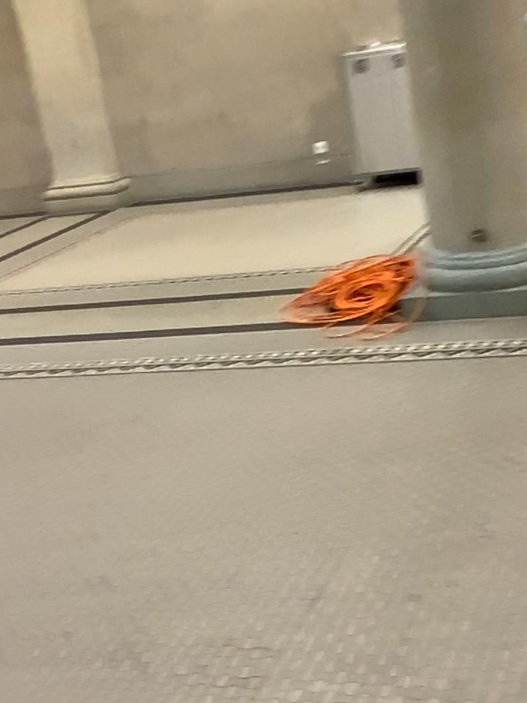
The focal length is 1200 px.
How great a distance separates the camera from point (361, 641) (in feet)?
9.26

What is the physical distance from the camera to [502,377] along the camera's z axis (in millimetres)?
4387

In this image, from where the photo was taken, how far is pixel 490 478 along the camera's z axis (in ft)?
11.7

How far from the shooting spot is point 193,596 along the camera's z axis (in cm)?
320

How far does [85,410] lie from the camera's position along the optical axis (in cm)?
486

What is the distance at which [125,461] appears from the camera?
13.9 ft

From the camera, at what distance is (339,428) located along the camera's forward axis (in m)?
4.21

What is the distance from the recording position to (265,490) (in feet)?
12.5
